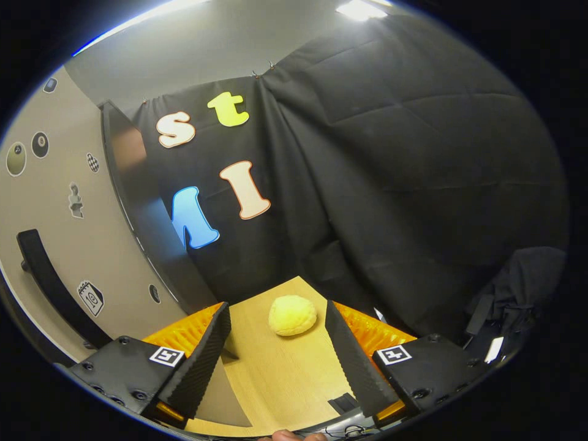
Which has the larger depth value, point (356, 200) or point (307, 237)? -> It would be point (307, 237).
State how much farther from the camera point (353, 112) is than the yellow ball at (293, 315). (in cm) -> Around 11 centimeters deeper.
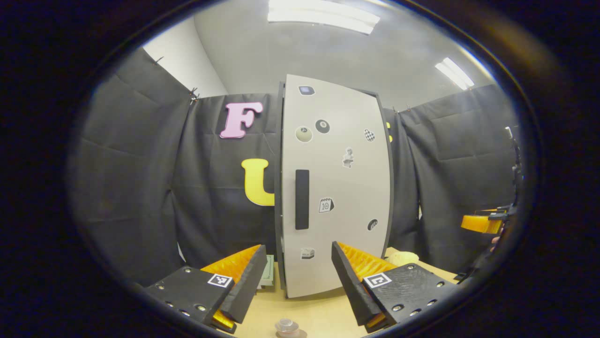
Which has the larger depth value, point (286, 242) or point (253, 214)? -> It would be point (253, 214).
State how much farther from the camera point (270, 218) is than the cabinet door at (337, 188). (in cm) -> Around 41 centimeters deeper.
